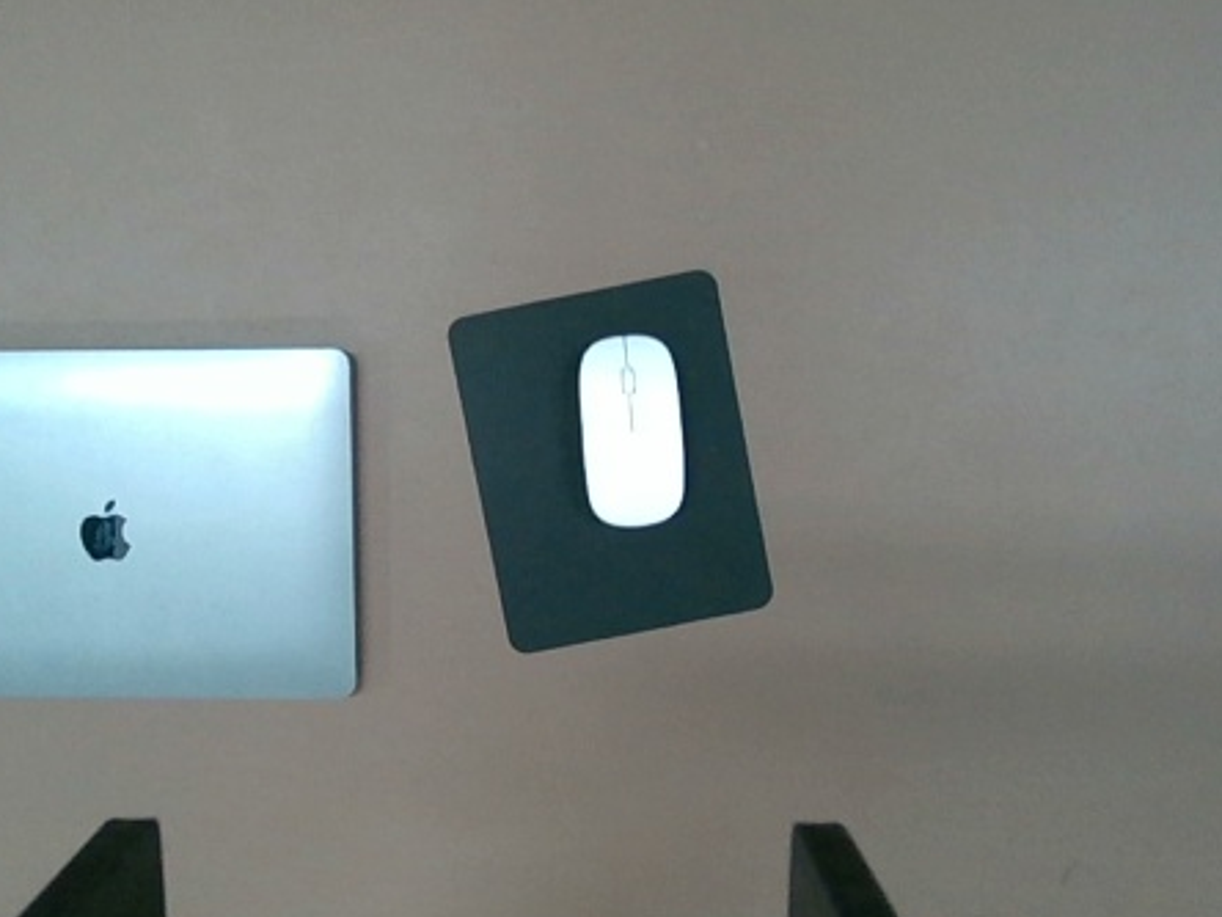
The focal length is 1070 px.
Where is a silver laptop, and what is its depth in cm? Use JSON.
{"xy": [89, 524], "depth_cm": 64.4}
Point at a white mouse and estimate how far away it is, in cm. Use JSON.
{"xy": [628, 392], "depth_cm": 63.3}
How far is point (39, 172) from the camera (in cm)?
63.7
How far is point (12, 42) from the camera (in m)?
0.632
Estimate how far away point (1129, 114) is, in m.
0.634
